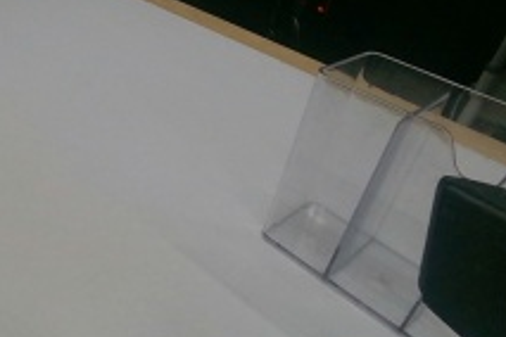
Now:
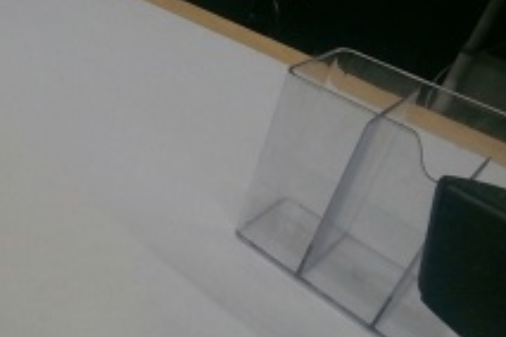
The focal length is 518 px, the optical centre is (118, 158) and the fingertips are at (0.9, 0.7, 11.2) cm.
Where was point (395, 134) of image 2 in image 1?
[425, 138]
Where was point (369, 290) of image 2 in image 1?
[397, 294]
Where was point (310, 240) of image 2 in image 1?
[336, 244]
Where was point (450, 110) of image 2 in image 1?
[478, 118]
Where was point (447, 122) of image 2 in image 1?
[474, 134]
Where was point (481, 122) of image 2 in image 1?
out of view
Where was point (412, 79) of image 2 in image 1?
[441, 82]
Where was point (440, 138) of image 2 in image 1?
[467, 148]
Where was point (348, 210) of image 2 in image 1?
[374, 215]
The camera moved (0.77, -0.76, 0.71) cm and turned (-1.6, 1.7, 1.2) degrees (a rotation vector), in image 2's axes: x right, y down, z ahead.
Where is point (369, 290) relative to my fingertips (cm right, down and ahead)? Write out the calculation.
Same point in image 1: (397, 294)
Lens distortion: small
With the camera's turn undone = (397, 294) rotated by (1.6, -1.7, -1.2) degrees = (378, 271)
Parallax in y = 271 - 290 = -19 px
Pixels from centre = 271 - 158 = 113 px
Depth = (focal length * move down - pixels from centre * move ahead) / parallax = (518 * (-0.76) - 113 * 0.71) / (-19) = (-393.68 - 80.23) / (-19) = -473.91 / (-19) = 24.9 cm
Right of the camera = (x - centre x) * depth / focal length = (369 - 118) * 24.9 / 518 = 12.1 cm
Down from the camera = (y - centre y) * depth / focal length = (290 - 158) * 24.9 / 518 = 6.3 cm
Offset = (right, down, depth) - fingertips = (12.1, 6.3, 24.9) - (0.9, 0.7, 11.2) = (11.2, 5.6, 13.7) cm
Between the fingers? no
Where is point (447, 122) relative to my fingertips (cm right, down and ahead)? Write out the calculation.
Same point in image 1: (474, 134)
Lens distortion: small
With the camera's turn undone = (474, 134) rotated by (1.6, -1.7, -1.2) degrees = (452, 113)
Parallax in y = 113 - 122 = -9 px, too small to triangulate
Estimated depth: about 24.0 cm
Right of the camera: about 15.4 cm
Down from the camera: about -1.7 cm
Offset = (right, down, depth) - fingertips = (15.4, -1.7, 24.0) - (0.9, 0.7, 11.2) = (14.5, -2.4, 12.8) cm
Between the fingers? no
